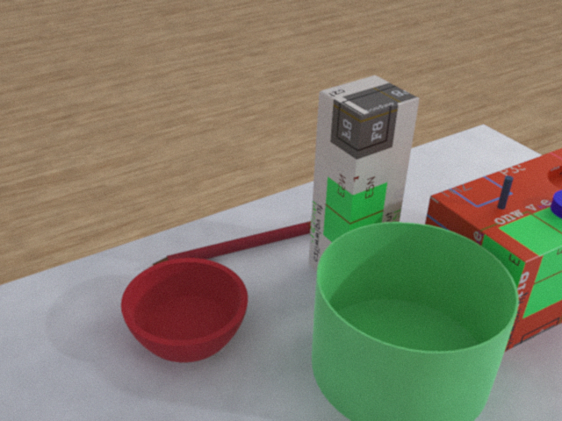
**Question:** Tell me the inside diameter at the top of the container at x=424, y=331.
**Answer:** 109 mm

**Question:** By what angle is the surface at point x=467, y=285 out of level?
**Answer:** 90 deg

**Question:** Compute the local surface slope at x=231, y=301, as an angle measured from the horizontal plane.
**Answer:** 66 deg

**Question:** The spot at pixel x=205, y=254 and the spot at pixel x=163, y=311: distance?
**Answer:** 64 mm

